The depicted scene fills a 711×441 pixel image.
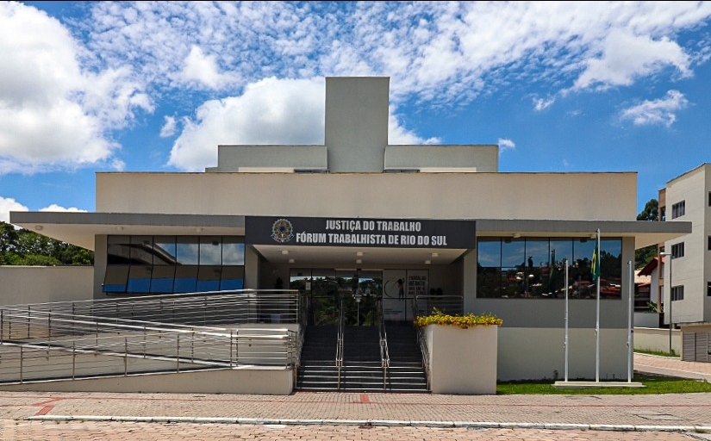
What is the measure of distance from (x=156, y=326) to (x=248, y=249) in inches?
167

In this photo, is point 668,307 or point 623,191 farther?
point 668,307

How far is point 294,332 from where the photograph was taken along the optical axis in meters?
19.1

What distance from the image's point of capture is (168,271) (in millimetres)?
23500

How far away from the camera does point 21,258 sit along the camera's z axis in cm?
6538

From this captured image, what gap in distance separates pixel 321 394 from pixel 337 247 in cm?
491

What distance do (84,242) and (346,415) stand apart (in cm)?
1789

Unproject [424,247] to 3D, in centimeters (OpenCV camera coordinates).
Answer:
(213, 84, 2034)

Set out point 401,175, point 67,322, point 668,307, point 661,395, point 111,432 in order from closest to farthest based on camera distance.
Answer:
point 111,432, point 661,395, point 67,322, point 401,175, point 668,307

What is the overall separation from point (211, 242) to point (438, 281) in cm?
908

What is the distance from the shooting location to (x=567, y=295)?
20.8m

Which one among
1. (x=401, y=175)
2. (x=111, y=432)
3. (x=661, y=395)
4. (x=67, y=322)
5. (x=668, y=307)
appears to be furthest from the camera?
(x=668, y=307)

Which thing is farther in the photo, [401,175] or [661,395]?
[401,175]

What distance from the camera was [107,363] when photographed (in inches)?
726

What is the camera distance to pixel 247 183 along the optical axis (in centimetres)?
2419

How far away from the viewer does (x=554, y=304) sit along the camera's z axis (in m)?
22.3

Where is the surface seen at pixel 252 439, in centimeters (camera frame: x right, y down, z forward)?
(-179, 379, 1138)

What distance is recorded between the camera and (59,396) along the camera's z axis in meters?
16.5

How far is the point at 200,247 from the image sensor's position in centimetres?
2366

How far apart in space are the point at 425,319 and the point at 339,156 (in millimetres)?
16174

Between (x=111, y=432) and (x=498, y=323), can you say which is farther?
(x=498, y=323)

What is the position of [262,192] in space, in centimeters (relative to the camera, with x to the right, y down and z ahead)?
(-341, -103, 2412)

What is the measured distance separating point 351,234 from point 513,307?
6.39 meters
